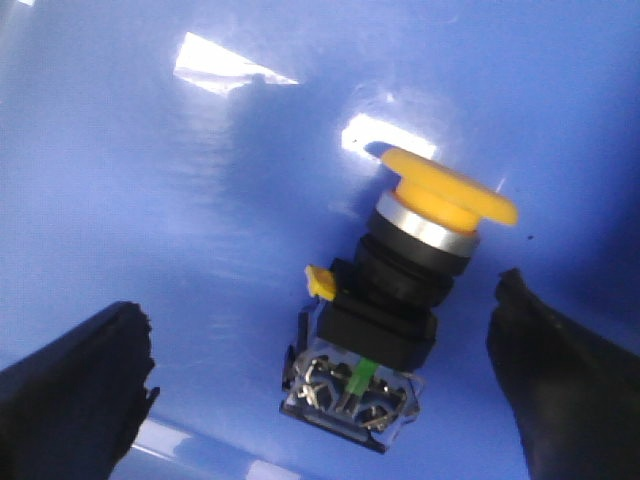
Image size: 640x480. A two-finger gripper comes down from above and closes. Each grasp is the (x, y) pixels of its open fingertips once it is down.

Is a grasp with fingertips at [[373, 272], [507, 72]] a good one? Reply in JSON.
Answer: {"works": false, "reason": "finger_hits_object"}

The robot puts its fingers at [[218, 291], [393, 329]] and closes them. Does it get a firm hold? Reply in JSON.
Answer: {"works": false, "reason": "finger_hits_object"}

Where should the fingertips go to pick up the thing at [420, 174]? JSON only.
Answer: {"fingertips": [[272, 246], [465, 320]]}

